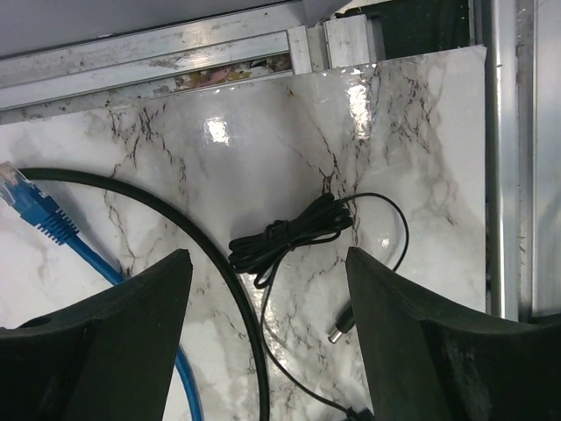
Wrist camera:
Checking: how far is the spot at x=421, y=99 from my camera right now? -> 16.3 cm.
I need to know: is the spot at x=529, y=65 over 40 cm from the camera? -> No.
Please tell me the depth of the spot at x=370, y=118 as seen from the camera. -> 16.5 cm.
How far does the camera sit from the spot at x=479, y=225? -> 18.1 cm.
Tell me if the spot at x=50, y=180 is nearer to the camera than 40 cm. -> Yes.
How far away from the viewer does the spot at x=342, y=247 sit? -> 18.2 cm.
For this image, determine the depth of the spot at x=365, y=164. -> 17.1 cm.
